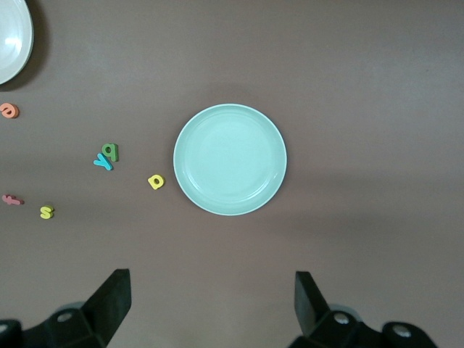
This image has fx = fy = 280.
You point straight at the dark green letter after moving 21.1 centimetres left and 6.1 centimetres up.
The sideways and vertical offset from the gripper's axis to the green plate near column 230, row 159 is 0.8 centimetres right and 4.7 centimetres up.
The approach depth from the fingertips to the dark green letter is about 35.8 centimetres.
